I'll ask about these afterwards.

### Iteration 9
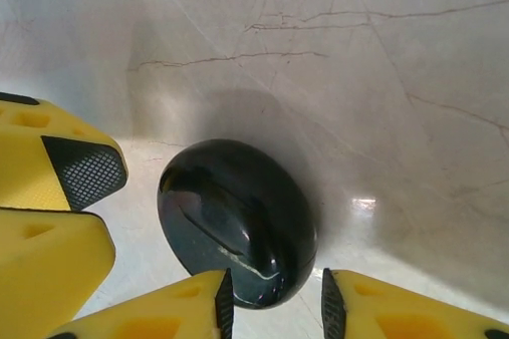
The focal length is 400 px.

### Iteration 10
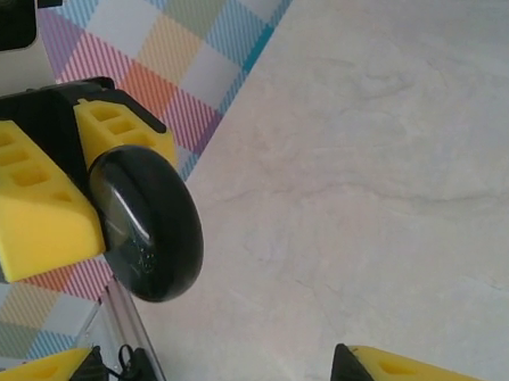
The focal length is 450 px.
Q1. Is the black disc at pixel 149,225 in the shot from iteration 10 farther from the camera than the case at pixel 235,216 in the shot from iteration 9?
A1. yes

